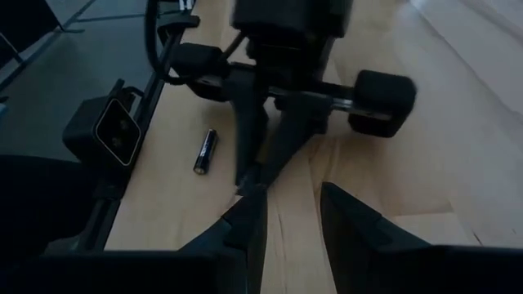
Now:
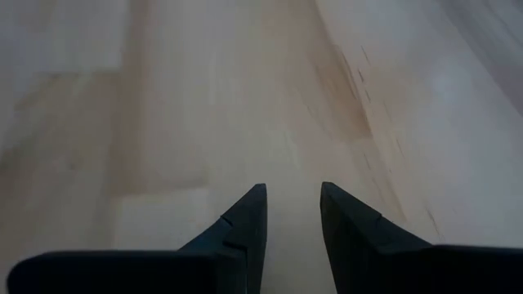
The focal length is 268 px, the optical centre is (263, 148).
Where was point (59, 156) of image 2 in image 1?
[345, 189]
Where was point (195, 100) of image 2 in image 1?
[417, 154]
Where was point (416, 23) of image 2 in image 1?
out of view
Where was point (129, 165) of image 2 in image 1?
[392, 196]
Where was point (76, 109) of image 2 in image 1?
[342, 160]
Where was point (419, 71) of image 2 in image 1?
out of view
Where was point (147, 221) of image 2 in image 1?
[420, 233]
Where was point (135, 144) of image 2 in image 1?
[390, 183]
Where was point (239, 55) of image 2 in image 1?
[435, 121]
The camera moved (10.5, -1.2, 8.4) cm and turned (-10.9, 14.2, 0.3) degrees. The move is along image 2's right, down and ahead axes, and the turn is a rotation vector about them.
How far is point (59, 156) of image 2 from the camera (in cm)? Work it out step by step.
Match in image 1: (345, 189)
Lens distortion: small
With the camera's turn undone = (345, 189) rotated by (10.9, -14.2, -0.3) degrees = (276, 137)
Parallax in x = 276 − 59 = 217 px
Pixels from centre = 276 − 263 = 13 px
Depth = (focal length × move right − pixels from centre × move ahead) ÷ parallax = (268 × 10.5 − 13 × 8.4) ÷ 217 = (2814 − 109.2) ÷ 217 = 2704.8 ÷ 217 = 12.5 cm
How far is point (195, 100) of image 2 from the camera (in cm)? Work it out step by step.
Match in image 1: (417, 154)
Lens distortion: small
With the camera's turn undone = (417, 154) rotated by (10.9, -14.2, -0.3) degrees = (339, 104)
Parallax in x = 339 − 195 = 144 px
Pixels from centre = 339 − 263 = 76 px
Depth = (focal length × move right − pixels from centre × move ahead) ÷ parallax = (268 × 10.5 − 76 × 8.4) ÷ 144 = (2814 − 638.4) ÷ 144 = 2175.6 ÷ 144 = 15.1 cm
